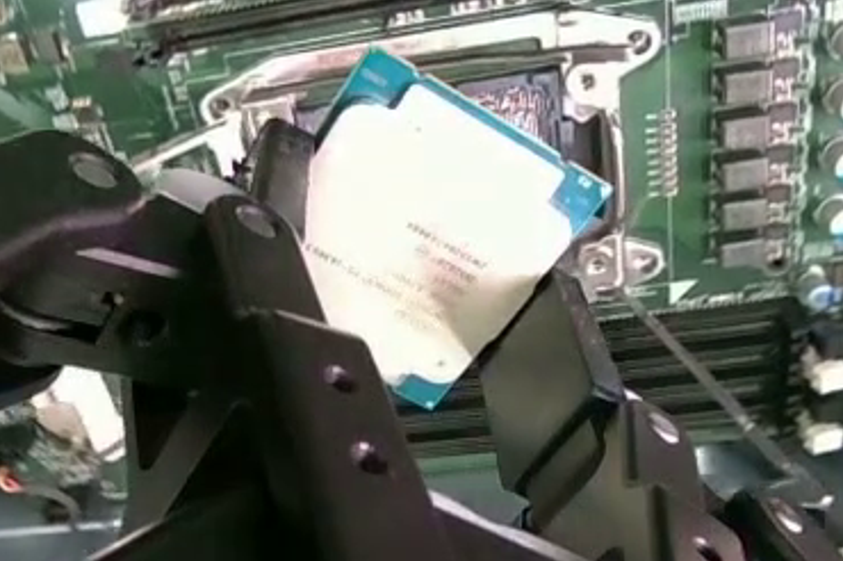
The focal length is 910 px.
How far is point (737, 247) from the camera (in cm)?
21.3
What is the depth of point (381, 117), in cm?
14.1
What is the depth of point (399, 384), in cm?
16.8
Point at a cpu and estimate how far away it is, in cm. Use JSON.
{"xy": [443, 229], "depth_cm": 15.1}
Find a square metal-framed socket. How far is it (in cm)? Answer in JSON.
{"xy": [588, 83], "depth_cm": 19.6}
